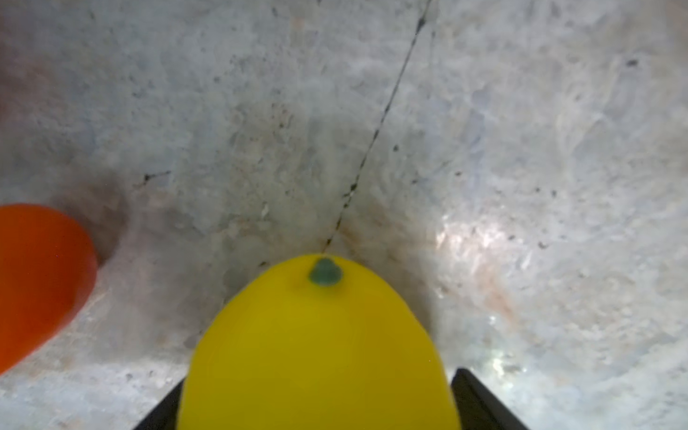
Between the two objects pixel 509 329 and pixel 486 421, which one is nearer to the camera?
pixel 486 421

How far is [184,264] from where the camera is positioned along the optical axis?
9.7 centimetres

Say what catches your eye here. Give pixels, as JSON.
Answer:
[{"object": "lemon", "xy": [319, 366]}]

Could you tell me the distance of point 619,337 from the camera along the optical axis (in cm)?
11.0

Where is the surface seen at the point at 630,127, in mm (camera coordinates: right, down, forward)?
(75, -22, 86)

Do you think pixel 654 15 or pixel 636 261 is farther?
pixel 636 261

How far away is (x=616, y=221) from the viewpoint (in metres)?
0.095

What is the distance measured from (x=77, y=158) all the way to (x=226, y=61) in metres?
0.050

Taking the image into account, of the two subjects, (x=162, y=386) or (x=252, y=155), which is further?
(x=162, y=386)

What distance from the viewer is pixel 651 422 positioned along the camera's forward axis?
123mm

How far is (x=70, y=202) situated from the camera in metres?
0.089

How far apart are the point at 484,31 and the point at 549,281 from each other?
72mm

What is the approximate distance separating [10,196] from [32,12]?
49 mm

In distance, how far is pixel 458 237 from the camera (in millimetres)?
96

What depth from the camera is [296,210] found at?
0.092m

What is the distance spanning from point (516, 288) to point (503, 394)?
0.041 m

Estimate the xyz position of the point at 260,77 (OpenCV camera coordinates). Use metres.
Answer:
(-0.022, -0.033, 0.079)

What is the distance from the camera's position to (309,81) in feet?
0.261
